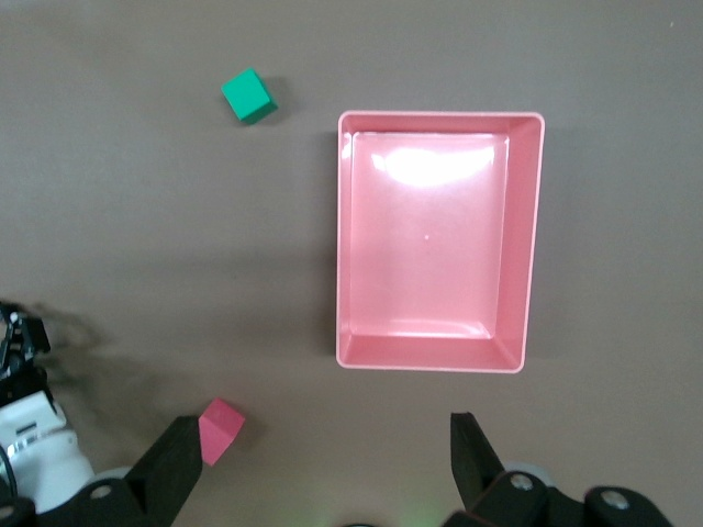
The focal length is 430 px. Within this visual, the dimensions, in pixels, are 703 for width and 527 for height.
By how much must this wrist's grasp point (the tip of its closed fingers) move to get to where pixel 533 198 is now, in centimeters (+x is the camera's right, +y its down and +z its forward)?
(22.7, -14.1, 34.6)

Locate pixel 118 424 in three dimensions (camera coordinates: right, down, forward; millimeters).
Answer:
(-392, 265, 701)

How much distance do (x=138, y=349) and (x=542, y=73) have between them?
0.724 metres

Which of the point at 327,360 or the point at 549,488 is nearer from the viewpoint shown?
the point at 549,488

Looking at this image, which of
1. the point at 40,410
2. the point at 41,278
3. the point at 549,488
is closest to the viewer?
the point at 549,488

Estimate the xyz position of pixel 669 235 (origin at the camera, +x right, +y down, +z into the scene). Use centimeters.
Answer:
(44.7, -4.2, 59.6)

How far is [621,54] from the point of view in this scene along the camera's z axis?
22.01 inches

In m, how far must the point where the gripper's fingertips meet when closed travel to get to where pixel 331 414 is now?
0.542

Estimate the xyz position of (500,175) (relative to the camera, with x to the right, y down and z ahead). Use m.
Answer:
(0.206, -0.127, 0.595)

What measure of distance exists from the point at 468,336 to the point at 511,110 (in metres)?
0.328

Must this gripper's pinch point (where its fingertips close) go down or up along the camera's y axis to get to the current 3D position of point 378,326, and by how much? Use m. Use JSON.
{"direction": "down", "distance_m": 0.033}

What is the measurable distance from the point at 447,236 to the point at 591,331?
259 mm

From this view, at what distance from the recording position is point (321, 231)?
62.5cm

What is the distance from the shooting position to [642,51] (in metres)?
0.557

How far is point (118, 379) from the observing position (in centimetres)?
68.7

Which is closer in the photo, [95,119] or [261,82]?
[261,82]

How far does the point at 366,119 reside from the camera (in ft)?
1.739

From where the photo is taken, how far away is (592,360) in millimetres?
635

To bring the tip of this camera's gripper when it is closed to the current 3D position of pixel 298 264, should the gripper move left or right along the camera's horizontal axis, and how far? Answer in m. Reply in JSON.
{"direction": "left", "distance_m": 0.072}

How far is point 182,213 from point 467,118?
0.423m

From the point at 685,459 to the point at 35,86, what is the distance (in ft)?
3.700

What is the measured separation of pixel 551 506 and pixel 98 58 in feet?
2.420

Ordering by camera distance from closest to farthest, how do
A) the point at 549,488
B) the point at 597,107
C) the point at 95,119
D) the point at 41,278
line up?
the point at 549,488 → the point at 597,107 → the point at 95,119 → the point at 41,278

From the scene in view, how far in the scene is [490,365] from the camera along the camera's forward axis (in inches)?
21.88

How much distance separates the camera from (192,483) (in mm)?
139

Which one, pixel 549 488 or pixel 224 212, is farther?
pixel 224 212

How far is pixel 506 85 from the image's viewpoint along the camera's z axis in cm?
57.5
